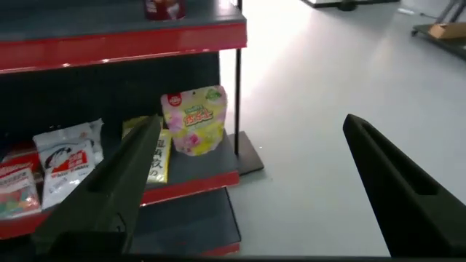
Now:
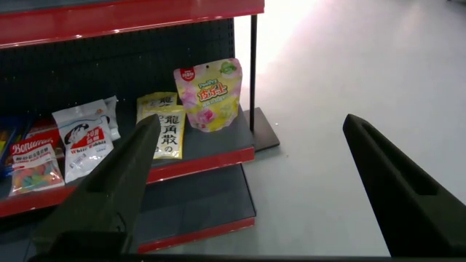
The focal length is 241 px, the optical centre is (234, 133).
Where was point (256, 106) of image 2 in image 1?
[241, 130]
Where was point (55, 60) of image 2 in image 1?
[41, 84]
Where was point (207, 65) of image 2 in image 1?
[193, 92]
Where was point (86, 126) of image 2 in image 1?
[68, 149]
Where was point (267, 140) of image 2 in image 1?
[251, 164]
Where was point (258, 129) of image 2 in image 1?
[242, 153]
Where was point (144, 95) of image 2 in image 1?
[130, 119]
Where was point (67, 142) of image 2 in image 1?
[47, 166]
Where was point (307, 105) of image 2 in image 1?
[290, 129]
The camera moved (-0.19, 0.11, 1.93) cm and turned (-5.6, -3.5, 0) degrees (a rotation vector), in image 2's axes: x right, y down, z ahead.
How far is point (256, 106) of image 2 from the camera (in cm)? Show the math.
In image 1: (241, 130)
Lens distortion: small
Without the rotation = (241, 130) rotated by (5.6, 3.5, 0) degrees = (256, 106)
Shift in x = 256 - 256 = 0 px, too small to triangulate
Depth by eye: about 143.8 cm
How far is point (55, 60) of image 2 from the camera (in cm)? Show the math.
In image 1: (41, 84)
Lens distortion: small
Without the rotation = (41, 84) rotated by (5.6, 3.5, 0) degrees = (60, 62)
Shift in x = 60 - 55 = 5 px, too small to triangulate
Depth by eye: about 67.0 cm
